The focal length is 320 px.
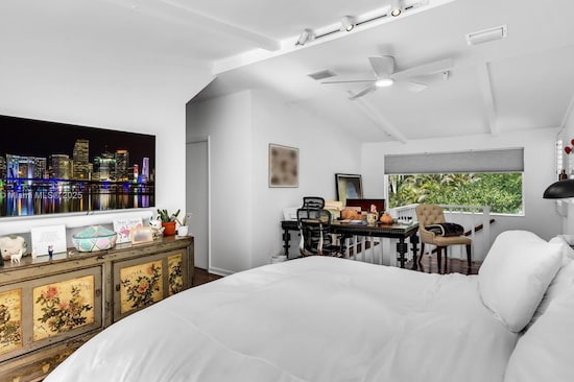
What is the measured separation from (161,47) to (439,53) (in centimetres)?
288

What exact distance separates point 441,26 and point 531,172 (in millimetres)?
4667

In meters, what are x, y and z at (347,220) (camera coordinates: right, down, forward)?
(0.86, 0.43, 4.66)

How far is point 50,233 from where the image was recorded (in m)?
2.52

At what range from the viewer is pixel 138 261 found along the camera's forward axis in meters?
2.81

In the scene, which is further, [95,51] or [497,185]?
[497,185]

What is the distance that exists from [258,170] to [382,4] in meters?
2.60

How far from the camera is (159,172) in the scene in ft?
11.5

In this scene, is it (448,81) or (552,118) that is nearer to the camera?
(448,81)

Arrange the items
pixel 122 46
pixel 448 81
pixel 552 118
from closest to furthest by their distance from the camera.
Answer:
pixel 122 46 < pixel 448 81 < pixel 552 118

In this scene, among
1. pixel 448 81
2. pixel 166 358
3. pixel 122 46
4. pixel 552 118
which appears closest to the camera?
pixel 166 358

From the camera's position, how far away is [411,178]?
25.3ft

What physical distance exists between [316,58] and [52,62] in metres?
2.48

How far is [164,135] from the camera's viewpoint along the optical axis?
3.56 metres

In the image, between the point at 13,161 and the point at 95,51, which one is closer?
the point at 13,161

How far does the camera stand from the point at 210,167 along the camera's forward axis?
4944 mm

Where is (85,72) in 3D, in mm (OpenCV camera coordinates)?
(-1792, -1049, 2873)

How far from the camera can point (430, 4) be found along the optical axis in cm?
262

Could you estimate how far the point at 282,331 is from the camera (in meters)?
1.18

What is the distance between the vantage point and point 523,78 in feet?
14.2

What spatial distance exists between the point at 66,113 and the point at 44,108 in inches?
6.2

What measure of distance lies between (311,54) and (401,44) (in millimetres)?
904

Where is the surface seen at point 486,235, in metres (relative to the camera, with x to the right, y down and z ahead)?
(3.29, 0.73, 5.39)
